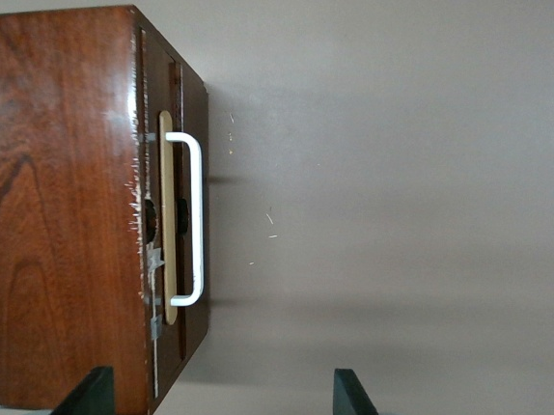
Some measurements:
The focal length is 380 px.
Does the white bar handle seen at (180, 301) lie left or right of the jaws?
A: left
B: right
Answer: A
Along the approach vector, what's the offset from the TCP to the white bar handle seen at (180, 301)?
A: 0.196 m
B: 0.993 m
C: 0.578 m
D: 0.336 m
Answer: A
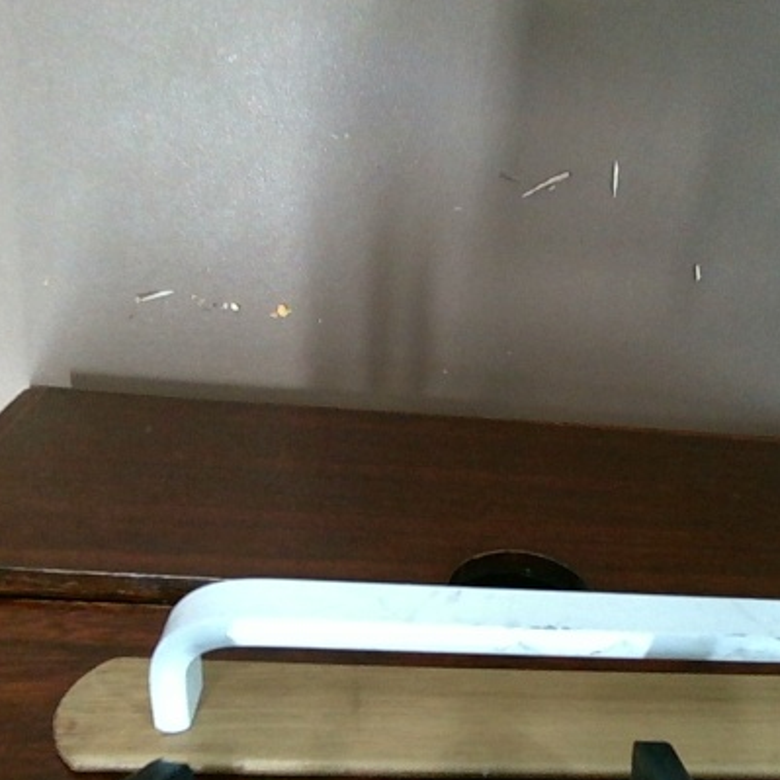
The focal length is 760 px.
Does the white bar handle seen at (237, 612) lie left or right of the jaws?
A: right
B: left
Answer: B
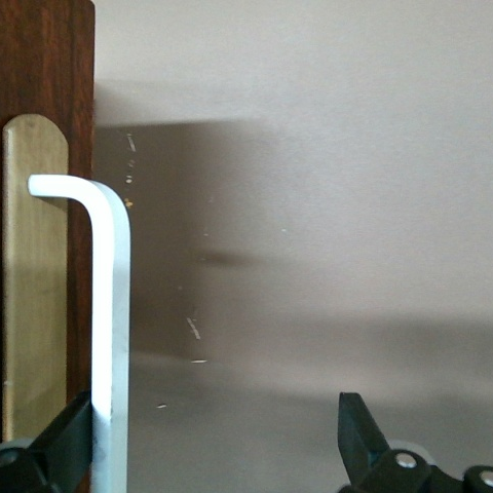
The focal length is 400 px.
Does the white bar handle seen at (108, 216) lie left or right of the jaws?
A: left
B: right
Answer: A
